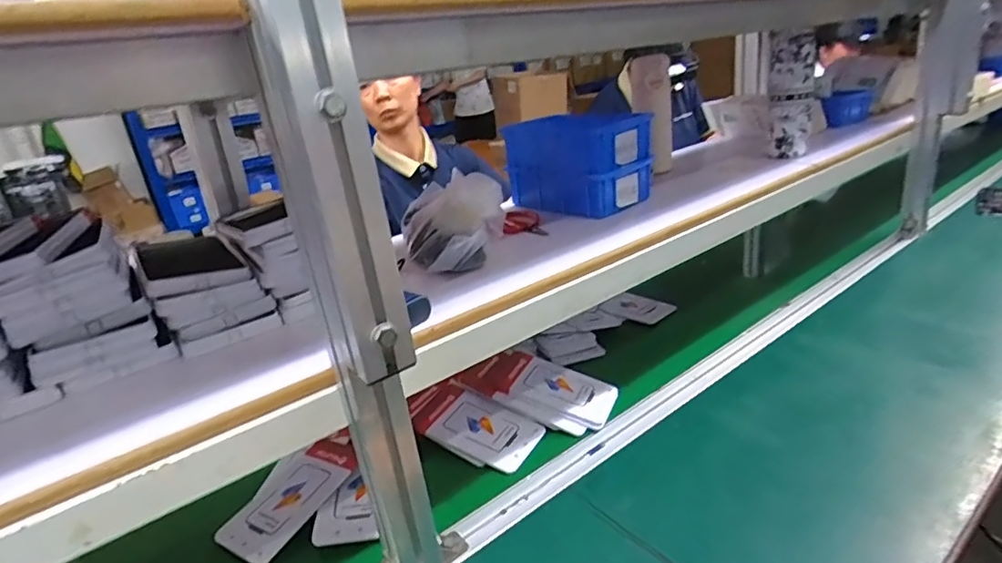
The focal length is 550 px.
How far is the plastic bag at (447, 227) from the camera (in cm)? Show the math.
Edges: (456, 168), (456, 273)
Physical size ≈ 12.1 cm
Apparent size = 273 − 168 = 105 px
Distance from the camera = focal length × physical size / apparent size = 550 × 12.1 / 105 = 63.4 cm
